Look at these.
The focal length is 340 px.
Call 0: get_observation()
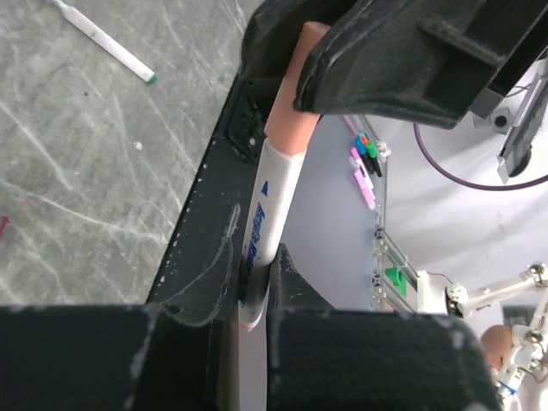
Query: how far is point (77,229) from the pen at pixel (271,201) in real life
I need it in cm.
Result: 23.7 centimeters or so.
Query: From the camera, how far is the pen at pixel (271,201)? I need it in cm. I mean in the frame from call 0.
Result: Roughly 10.4 centimeters.
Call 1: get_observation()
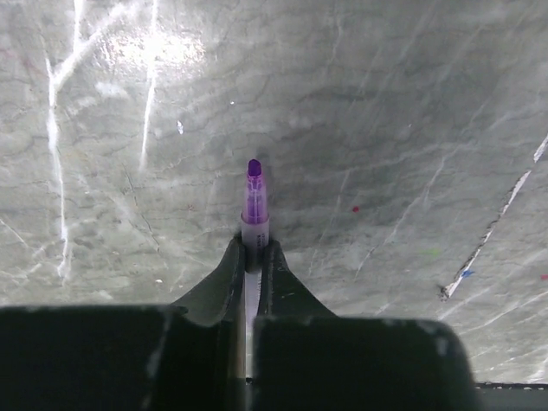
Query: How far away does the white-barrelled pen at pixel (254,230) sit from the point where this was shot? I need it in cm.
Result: 13.2 centimeters from the camera.
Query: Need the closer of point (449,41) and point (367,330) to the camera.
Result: Point (367,330) is closer to the camera.
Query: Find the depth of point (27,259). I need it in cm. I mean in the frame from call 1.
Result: 15.9 centimeters or so.
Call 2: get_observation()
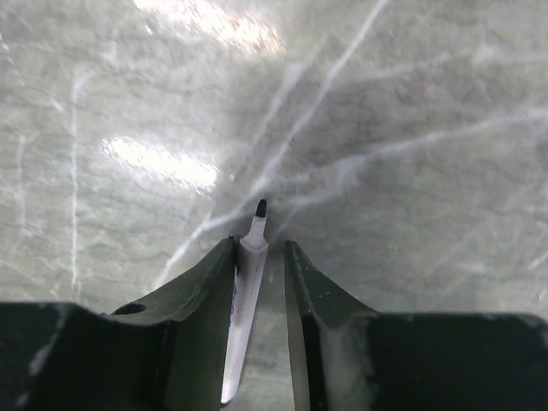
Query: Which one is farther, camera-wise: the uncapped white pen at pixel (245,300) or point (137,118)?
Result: The uncapped white pen at pixel (245,300) is the farther one.
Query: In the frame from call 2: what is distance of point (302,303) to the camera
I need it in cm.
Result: 8.1 centimeters or so.
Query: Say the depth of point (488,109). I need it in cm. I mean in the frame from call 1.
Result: Roughly 10.7 centimeters from the viewpoint.
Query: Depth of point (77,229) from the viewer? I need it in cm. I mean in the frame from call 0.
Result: I'd estimate 27.7 centimeters.
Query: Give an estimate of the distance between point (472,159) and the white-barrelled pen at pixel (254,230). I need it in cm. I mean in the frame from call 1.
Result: roughly 8.3 centimeters
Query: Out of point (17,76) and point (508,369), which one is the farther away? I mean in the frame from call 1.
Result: I think point (508,369).
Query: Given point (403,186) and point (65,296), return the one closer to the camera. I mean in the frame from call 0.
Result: Closer: point (65,296)
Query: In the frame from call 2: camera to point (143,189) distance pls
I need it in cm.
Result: Roughly 14.4 centimeters.
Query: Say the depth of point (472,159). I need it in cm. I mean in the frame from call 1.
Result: Depth: 12.0 centimeters.
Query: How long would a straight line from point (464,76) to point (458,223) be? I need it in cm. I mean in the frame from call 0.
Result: Somewhere around 144.4 centimeters.
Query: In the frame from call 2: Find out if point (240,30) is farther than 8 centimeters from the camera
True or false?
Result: True
